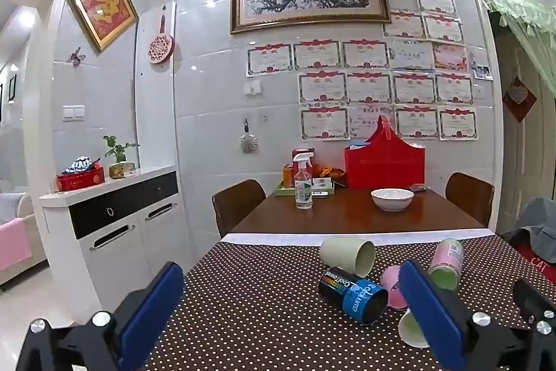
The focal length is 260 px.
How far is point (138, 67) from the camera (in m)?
1.534
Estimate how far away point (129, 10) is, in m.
1.338
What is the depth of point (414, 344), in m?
0.302
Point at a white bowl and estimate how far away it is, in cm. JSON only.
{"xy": [394, 202], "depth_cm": 88.6}
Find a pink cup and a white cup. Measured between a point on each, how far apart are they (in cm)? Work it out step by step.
Pink cup: at (390, 277), depth ≈ 41.2 cm
White cup: at (352, 254), depth ≈ 49.4 cm
Gap in the image plane ≈ 5.6 cm
Depth gap = 49.4 - 41.2 = 8.2 cm
Total distance = √(gap in the image plane² + depth gap²) = √(5.6² + 8.2²) = 9.9 cm
